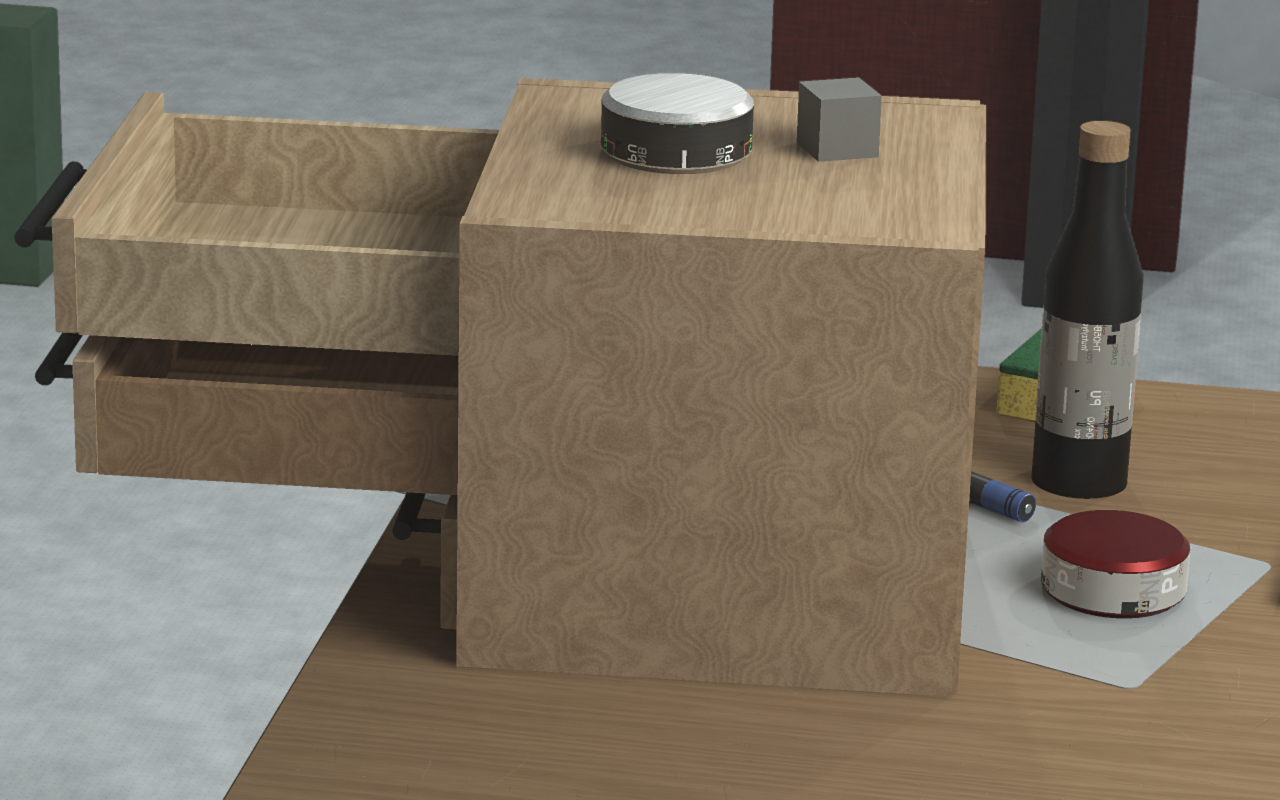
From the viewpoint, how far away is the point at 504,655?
2048 millimetres

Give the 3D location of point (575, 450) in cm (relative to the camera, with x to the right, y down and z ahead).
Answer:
(-3.5, 2.7, 200.0)

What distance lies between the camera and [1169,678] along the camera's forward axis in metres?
2.064

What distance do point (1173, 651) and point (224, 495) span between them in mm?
2252

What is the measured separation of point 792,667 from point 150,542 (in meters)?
2.139

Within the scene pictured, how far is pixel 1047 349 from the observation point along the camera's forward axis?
2.281m

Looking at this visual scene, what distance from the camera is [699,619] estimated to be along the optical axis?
79.92 inches

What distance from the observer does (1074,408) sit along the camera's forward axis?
227.9 cm

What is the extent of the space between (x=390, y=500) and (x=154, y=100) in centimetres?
203.2

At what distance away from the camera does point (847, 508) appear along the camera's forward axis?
1998 millimetres

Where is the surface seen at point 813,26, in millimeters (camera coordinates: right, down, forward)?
(232, -500, 4957)

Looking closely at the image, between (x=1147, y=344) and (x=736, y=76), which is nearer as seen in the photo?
(x=1147, y=344)

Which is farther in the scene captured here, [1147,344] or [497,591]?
[1147,344]

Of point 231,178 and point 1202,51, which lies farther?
point 1202,51

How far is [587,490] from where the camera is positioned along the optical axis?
6.587ft

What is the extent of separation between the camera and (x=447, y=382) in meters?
2.187

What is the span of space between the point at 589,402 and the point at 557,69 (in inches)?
152.12
